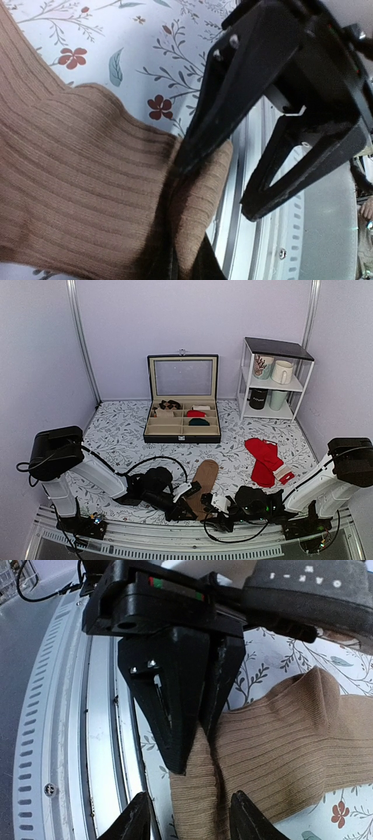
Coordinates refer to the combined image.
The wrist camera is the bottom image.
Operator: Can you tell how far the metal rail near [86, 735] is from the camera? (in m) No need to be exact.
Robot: 0.14 m.
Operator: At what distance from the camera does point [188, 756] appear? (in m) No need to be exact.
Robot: 0.10 m.
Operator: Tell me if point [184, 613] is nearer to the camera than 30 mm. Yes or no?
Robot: No.
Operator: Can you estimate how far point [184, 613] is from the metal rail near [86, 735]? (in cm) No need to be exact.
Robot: 12 cm.
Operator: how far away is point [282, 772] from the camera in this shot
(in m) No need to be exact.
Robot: 0.11 m.
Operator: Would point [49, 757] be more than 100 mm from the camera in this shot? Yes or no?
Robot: Yes.
